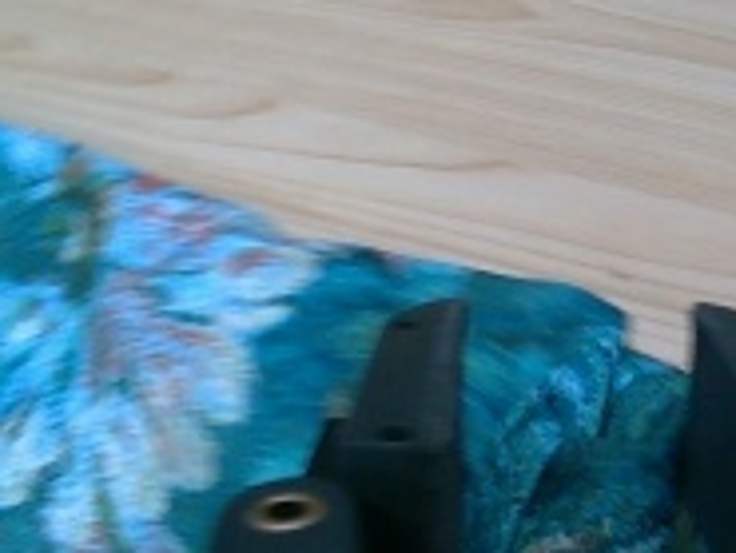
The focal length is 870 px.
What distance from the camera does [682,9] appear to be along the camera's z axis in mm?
238

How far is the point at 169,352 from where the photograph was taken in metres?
0.171

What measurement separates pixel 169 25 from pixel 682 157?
15.1 cm

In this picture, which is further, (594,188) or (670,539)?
(594,188)

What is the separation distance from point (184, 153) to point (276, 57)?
42mm

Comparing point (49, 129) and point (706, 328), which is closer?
point (706, 328)

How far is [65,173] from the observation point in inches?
8.33

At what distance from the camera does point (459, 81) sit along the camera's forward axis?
227mm

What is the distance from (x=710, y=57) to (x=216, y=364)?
15.0 cm

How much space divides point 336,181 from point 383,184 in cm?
1.1

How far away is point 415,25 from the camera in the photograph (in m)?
0.248

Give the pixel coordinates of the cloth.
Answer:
(582, 495)

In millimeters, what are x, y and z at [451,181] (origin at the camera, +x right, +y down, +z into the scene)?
(20, -22, 201)

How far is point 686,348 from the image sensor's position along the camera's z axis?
0.160 metres

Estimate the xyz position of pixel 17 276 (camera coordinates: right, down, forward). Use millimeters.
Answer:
(-71, 0, 191)

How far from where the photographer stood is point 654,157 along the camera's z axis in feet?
0.649

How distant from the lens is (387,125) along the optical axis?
0.717 feet

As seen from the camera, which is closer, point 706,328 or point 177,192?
point 706,328
